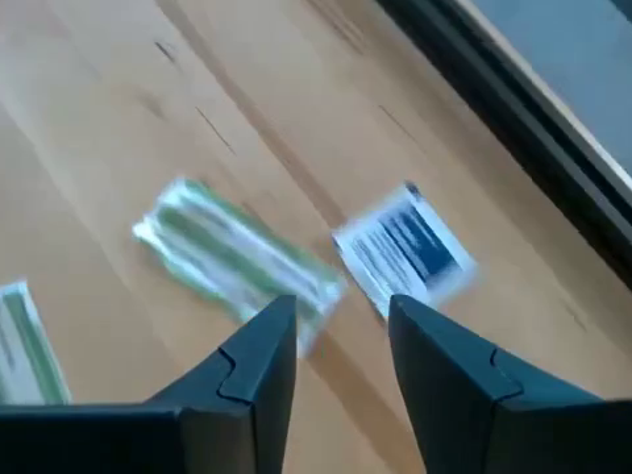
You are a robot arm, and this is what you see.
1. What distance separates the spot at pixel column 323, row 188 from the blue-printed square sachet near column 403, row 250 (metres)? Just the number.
0.046
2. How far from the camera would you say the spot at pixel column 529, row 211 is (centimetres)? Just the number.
20.5
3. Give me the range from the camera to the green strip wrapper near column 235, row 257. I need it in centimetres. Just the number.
18.7
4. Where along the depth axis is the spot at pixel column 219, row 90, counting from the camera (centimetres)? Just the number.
20.4
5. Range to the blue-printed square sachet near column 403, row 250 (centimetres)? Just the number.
19.5
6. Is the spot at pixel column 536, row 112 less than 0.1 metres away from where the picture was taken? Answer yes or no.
No.
